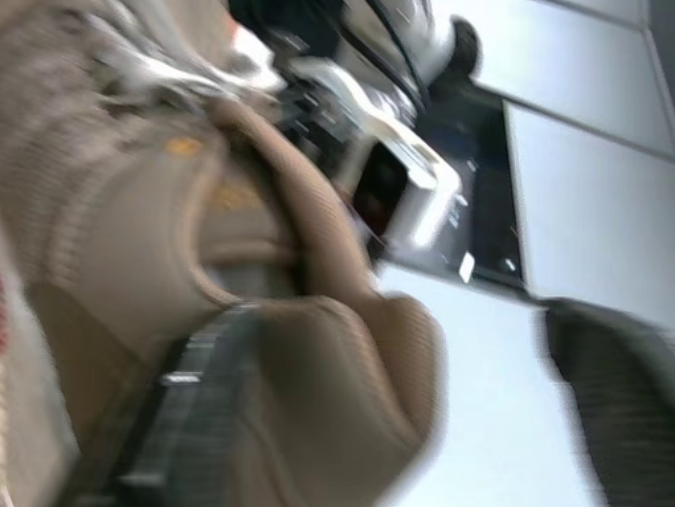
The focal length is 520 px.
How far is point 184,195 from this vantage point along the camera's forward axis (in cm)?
11.0

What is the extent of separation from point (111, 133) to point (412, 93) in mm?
243

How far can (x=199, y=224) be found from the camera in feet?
0.371

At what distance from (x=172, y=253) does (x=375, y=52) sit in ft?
0.829

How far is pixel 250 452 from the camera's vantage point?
0.095 m

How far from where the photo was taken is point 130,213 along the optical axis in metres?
0.106

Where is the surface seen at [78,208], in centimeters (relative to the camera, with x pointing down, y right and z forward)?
(-0.9, -5.4, 10.8)

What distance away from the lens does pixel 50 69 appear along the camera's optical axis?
0.400 ft

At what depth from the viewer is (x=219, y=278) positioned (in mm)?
114

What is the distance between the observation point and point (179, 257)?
10.3cm

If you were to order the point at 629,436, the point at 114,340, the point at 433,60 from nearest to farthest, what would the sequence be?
the point at 629,436
the point at 114,340
the point at 433,60

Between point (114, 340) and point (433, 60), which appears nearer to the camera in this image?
point (114, 340)

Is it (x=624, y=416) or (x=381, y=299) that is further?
(x=381, y=299)

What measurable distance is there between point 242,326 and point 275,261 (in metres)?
0.032

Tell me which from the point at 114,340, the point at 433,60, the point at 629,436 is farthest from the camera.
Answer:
the point at 433,60

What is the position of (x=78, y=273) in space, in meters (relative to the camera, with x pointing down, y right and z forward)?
(0.004, -0.052, 0.105)

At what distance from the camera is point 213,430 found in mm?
77

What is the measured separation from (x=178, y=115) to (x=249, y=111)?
1.6 cm

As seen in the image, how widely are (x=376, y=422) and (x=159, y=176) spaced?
67 mm

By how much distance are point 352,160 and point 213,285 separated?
0.140 meters

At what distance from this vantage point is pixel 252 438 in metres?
0.095

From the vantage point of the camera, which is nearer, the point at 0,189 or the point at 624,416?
the point at 624,416

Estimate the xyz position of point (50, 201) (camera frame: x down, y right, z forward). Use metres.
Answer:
(-0.011, -0.061, 0.111)
